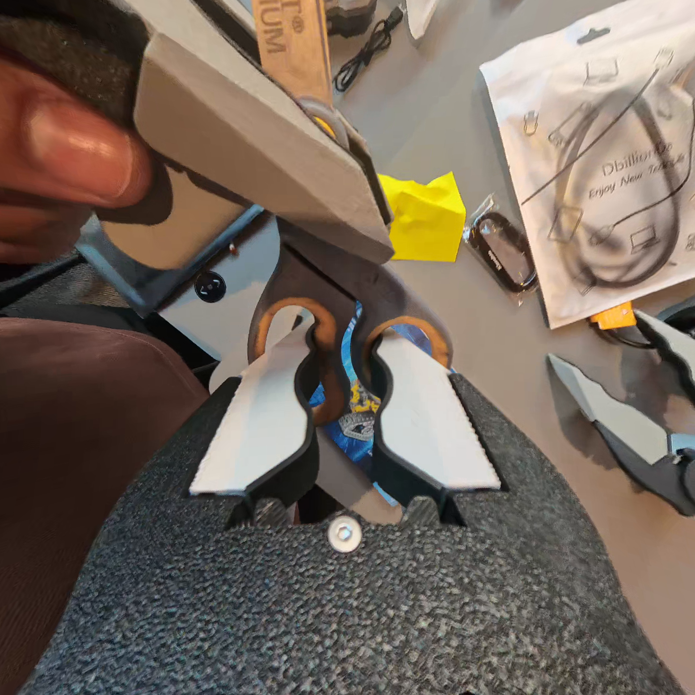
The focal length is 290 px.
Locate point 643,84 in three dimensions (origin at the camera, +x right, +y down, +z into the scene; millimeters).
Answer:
(214, -190, 211)

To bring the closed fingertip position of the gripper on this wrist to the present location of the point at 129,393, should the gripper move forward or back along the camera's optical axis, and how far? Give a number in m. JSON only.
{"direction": "forward", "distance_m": 0.060}

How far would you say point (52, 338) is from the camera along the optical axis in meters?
0.210

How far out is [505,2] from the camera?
30.1cm

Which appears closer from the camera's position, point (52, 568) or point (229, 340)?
point (52, 568)

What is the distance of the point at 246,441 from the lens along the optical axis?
7.3 centimetres

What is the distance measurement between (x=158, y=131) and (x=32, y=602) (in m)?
0.183

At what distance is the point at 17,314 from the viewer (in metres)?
0.294

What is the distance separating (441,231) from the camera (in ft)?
0.800

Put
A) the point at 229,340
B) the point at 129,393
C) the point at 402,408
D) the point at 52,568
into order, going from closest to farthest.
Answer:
the point at 402,408 < the point at 52,568 < the point at 129,393 < the point at 229,340

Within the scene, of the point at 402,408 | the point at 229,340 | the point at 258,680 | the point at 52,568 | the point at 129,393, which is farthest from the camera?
the point at 229,340

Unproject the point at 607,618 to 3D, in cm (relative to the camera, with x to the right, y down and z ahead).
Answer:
(4.0, 4.2, 4.5)

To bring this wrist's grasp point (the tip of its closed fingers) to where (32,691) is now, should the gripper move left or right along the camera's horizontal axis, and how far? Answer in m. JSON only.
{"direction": "left", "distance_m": 0.042}

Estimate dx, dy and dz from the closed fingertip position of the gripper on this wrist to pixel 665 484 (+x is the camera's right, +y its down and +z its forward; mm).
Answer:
(218, 108, 47)

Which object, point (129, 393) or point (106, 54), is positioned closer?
point (106, 54)

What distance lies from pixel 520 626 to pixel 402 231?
24.6cm

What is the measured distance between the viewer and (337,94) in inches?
12.21

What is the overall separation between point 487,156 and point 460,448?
0.882ft

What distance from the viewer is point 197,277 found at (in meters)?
0.330

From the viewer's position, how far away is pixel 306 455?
0.071m

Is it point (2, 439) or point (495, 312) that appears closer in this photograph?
point (2, 439)

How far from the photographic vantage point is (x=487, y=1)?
0.988ft

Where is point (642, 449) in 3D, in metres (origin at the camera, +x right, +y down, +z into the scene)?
(0.212, 0.073, 0.210)

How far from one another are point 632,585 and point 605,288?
0.310 meters

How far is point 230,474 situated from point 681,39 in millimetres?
400

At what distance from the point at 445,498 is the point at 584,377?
0.813 ft

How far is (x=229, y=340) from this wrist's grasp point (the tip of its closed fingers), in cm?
23.2
